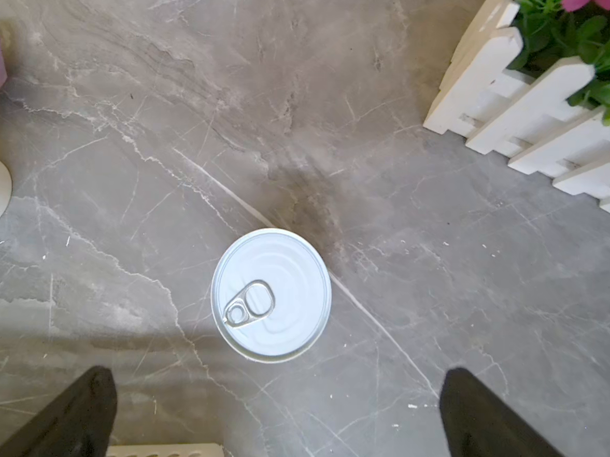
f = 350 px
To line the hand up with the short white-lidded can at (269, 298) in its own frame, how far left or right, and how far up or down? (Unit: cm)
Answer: 0.2 centimetres to the left / 6.9 centimetres down
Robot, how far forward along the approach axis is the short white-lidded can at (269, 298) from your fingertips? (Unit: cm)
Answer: 10.6 centimetres
